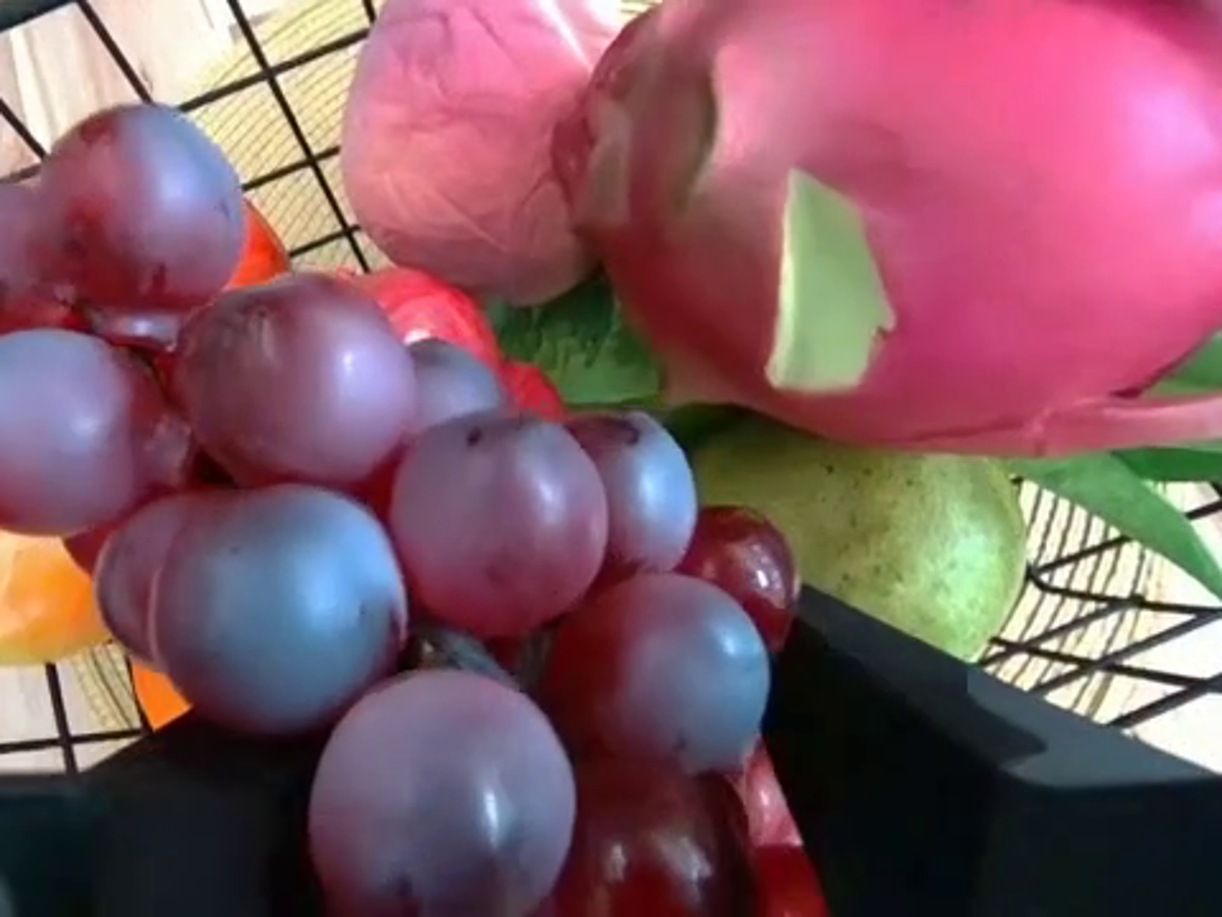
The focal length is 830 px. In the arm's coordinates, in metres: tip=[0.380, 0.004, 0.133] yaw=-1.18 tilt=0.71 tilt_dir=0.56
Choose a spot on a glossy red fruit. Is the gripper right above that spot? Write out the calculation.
Glossy red fruit: pixel (739, 556)
Going straight down, the gripper lands at: (596, 597)
Offset right in the image ≈ 0.016 m
Offset up in the image ≈ 0.000 m
Image right, in the arm's axes = (cos(yaw), sin(yaw)) = (cos(-1.18), sin(-1.18)) = (0.381, -0.925)
Image up, in the arm's axes = (-sin(yaw), cos(yaw)) = (0.925, 0.381)
Move = offset right × image right + offset up × image up = 0.016 × (0.381, -0.925) + 0.000 × (0.925, 0.381) = (0.006, -0.015) m
New position = tip + move = (0.380, 0.004) + (0.006, -0.015) = (0.386, -0.011) m
Length of the move = √(0.006² + (-0.015)²) = 0.016 m
Lined up (within 0.02 m)? 0.016 < 0.02, so yes
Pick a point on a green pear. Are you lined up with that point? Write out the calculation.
Green pear: pixel (897, 520)
Going straight down, the gripper lands at: (596, 597)
Offset right in the image ≈ 0.059 m
Offset up in the image ≈ 0.025 m
Image right, in the arm's axes = (cos(yaw), sin(yaw)) = (cos(-1.18), sin(-1.18)) = (0.381, -0.925)
Image up, in the arm's axes = (-sin(yaw), cos(yaw)) = (0.925, 0.381)
Move = offset right × image right + offset up × image up = 0.059 × (0.381, -0.925) + 0.025 × (0.925, 0.381) = (0.046, -0.045) m
New position = tip + move = (0.380, 0.004) + (0.046, -0.045) = (0.426, -0.041) m
Length of the move = √(0.046² + (-0.045)²) = 0.064 m
Lined up (within 0.02 m)? 0.064 ≥ 0.02, so no
